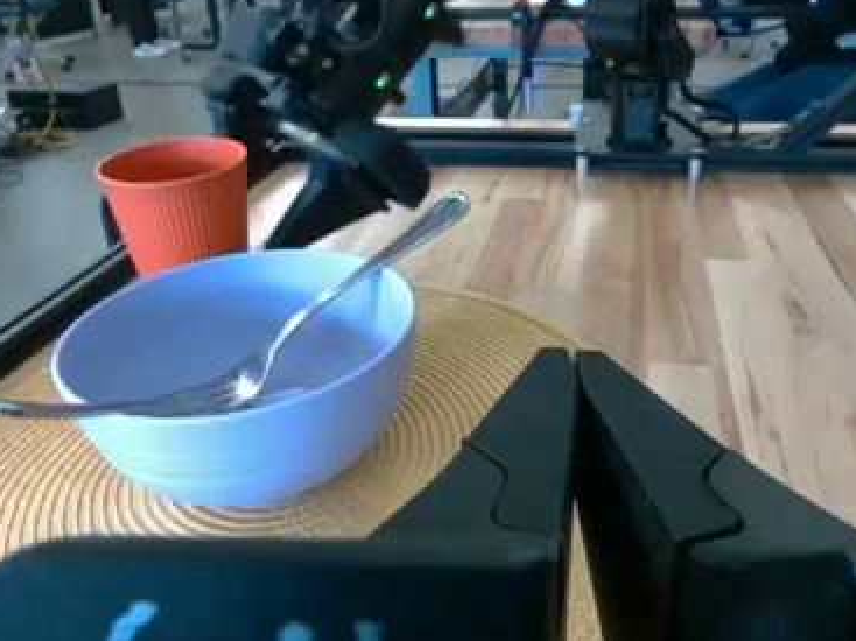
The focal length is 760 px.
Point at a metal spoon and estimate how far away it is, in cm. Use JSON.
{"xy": [428, 227], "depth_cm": 41.9}
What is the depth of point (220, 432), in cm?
28.6
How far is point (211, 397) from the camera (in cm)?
37.2
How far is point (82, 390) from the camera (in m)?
0.322
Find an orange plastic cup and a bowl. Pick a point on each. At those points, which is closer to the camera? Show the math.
Orange plastic cup: pixel (185, 217), depth ≈ 44.5 cm
Bowl: pixel (173, 327), depth ≈ 38.9 cm
Depths: 38.9 < 44.5
Closer: bowl
